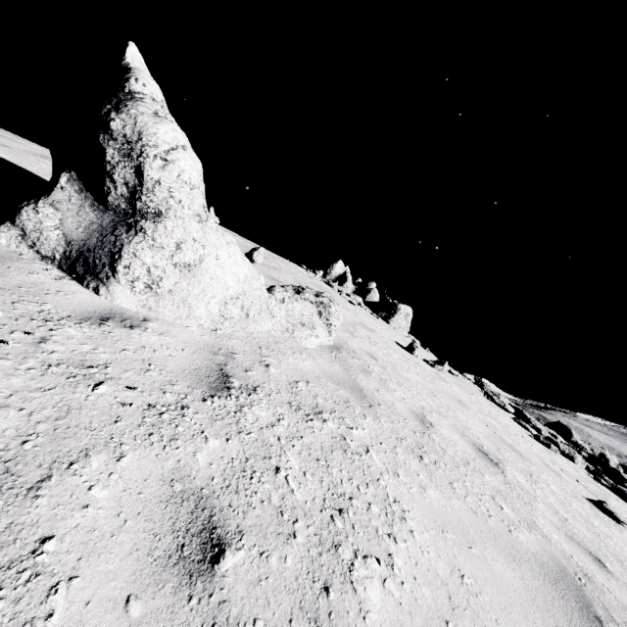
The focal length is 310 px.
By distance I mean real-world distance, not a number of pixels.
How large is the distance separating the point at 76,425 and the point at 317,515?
1.37 metres

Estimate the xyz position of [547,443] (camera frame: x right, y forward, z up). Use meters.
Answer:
(6.99, 9.38, -3.89)

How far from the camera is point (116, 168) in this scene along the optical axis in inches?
119

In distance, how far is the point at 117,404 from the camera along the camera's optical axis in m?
1.84

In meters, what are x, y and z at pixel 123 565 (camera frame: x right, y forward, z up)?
(-0.68, 1.12, -0.90)

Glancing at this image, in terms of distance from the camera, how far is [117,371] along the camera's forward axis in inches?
83.0

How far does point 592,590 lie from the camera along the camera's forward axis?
257 cm

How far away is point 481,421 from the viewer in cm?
701

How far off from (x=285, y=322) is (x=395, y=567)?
3657 millimetres

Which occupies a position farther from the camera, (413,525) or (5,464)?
(413,525)

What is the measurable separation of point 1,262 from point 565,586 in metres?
5.27

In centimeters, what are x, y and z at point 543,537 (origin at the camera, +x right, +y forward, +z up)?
(222, 303, -216)

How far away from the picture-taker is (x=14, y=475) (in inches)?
48.0

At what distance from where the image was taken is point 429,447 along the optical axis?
372 centimetres

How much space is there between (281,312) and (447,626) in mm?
3910

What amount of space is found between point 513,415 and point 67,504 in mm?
15556

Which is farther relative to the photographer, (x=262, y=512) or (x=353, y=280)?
(x=353, y=280)

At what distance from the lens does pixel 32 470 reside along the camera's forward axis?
1.27 meters

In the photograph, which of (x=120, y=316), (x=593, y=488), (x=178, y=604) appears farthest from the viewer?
(x=593, y=488)

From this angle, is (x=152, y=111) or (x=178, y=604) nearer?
(x=178, y=604)

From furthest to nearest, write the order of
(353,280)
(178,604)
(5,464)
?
(353,280) → (5,464) → (178,604)

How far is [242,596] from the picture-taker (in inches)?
47.9

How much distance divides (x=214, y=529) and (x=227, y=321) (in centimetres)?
266
